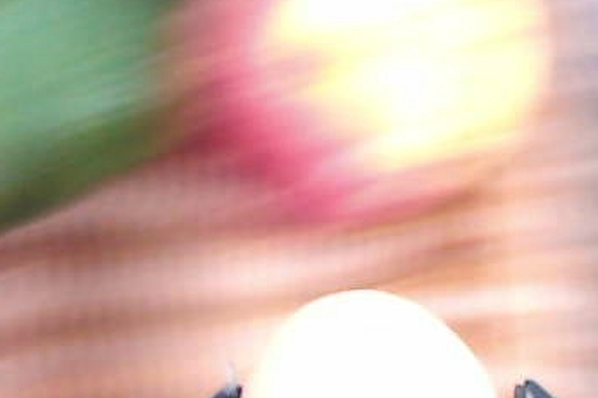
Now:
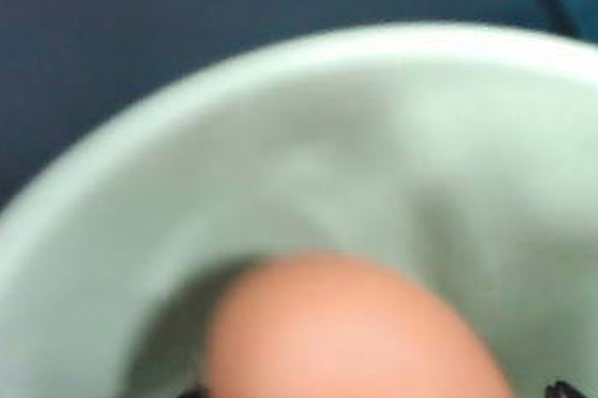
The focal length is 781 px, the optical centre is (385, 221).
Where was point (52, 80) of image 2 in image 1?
out of view
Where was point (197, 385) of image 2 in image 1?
on the gripper
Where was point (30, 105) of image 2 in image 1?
out of view
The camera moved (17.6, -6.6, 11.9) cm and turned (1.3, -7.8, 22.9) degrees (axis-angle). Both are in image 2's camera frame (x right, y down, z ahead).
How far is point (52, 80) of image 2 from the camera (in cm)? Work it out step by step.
Same point in image 1: out of view, so can't triangulate
Depth by eye ~ 15.3 cm
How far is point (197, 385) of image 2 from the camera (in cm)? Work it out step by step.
Same point in image 1: it moves with the camera, so can't triangulate
Depth by eye ~ 12.5 cm
